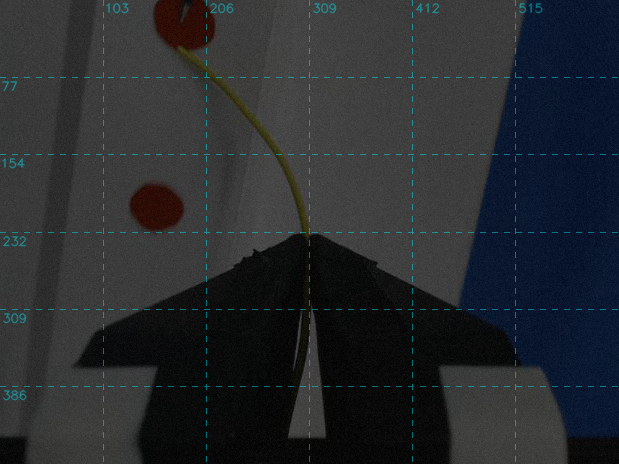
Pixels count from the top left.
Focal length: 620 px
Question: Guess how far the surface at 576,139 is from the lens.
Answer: I'd estimate 9.0 in.

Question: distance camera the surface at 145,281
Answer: Around 8.0 in.

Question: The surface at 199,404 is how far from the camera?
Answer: 2.5 in.

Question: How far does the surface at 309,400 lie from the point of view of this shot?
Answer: Its depth is about 9.3 in.

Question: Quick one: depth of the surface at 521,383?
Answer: 2.7 in or so.

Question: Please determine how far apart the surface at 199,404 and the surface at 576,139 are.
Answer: Around 8.1 in, point to point.

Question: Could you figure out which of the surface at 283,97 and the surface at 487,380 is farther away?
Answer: The more distant is the surface at 283,97.

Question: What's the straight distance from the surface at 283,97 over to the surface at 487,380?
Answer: Around 6.5 in.

